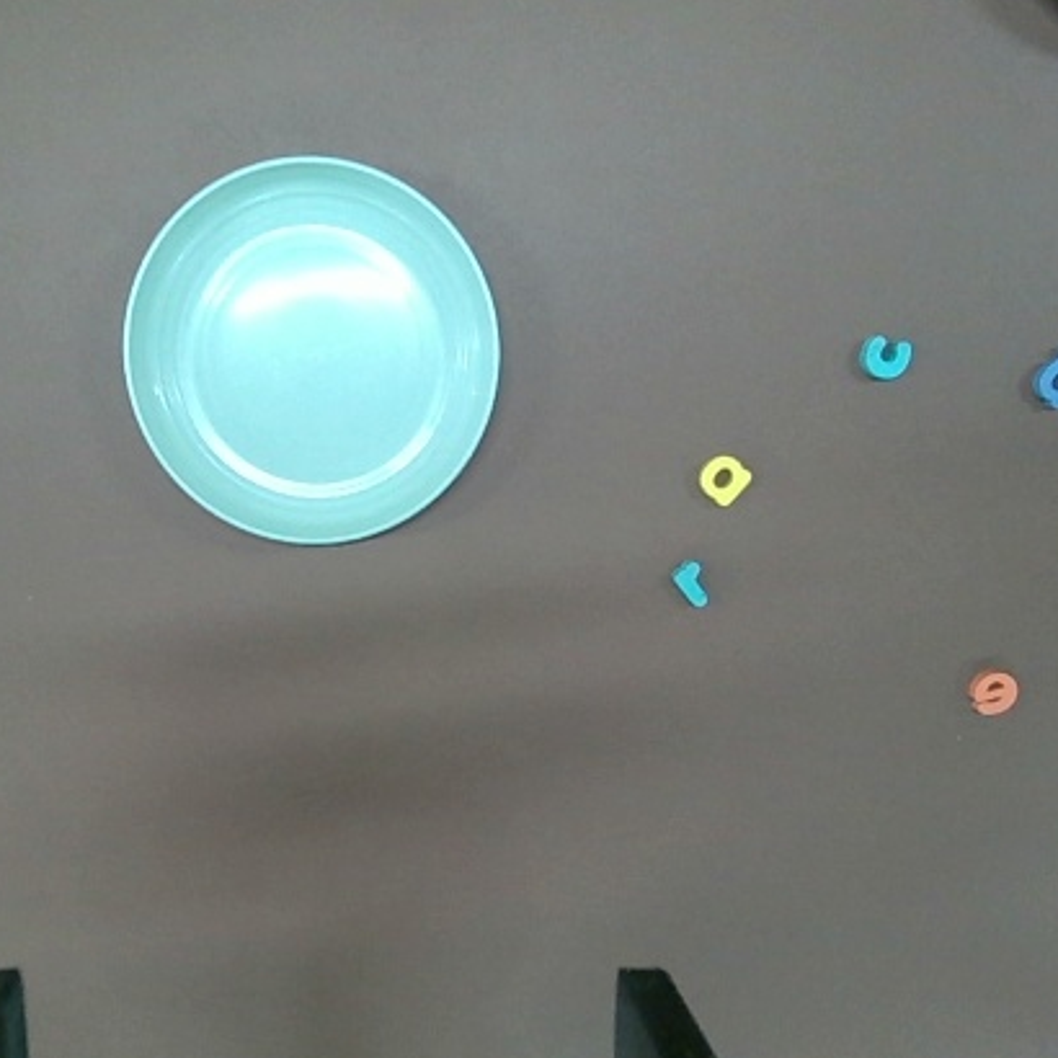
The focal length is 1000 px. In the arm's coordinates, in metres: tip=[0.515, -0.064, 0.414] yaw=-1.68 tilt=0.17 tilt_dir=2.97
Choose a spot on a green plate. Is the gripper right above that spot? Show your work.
Green plate: pixel (313, 331)
Where the gripper would land: (376, 534)
Error right in the picture ~ -0.031 m
Error up in the picture ~ 0.111 m
Picture right, in the arm's axes = (cos(yaw), sin(yaw)) = (cos(-1.68), sin(-1.68)) = (-0.109, -0.994)
Picture up, in the arm's axes = (-sin(yaw), cos(yaw)) = (0.994, -0.109)
Move = error right * picture right + error up * picture up = -0.031 * (-0.109, -0.994) + 0.111 * (0.994, -0.109) = (0.114, 0.019) m
Goal = tip + move = (0.515, -0.064) + (0.114, 0.019) = (0.629, -0.045) m
Distance to move = sqrt(0.114**2 + 0.019**2) = 0.116 m
Lined up (within 0.02 m)? 0.116 >= 0.02, so no
